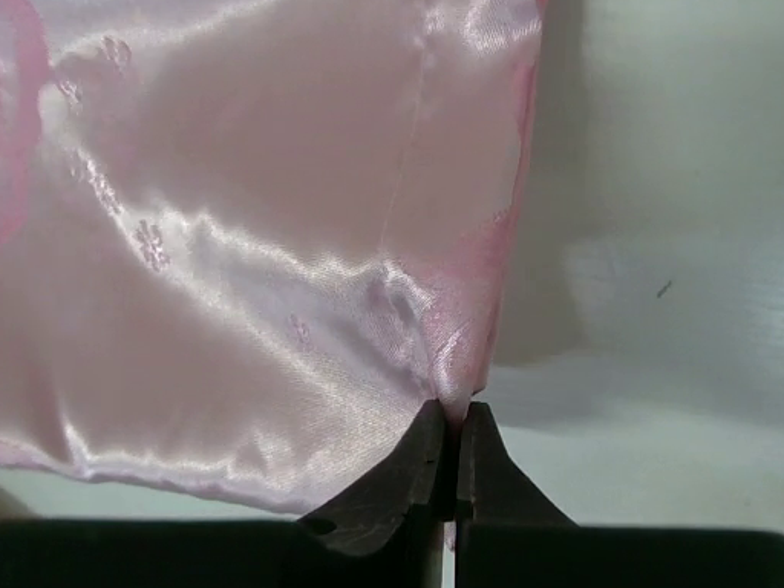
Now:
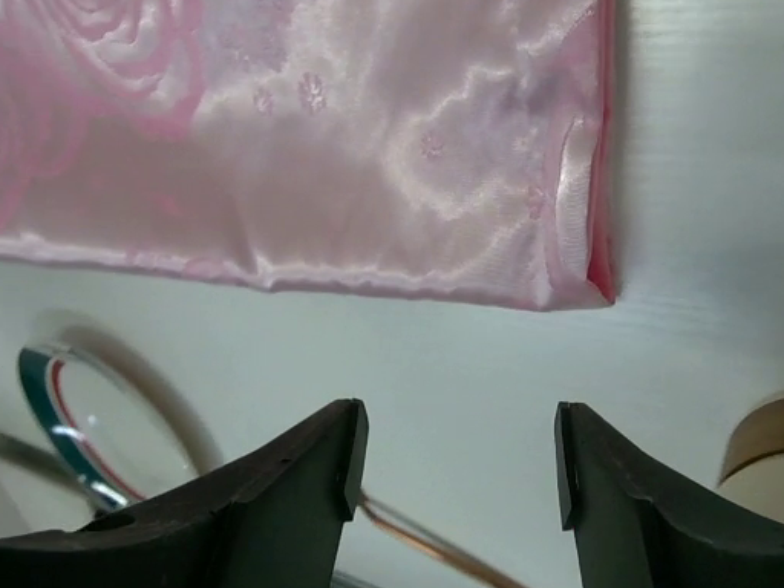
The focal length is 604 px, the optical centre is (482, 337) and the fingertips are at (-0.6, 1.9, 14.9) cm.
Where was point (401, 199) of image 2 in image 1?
[261, 391]
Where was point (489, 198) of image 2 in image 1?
[366, 401]
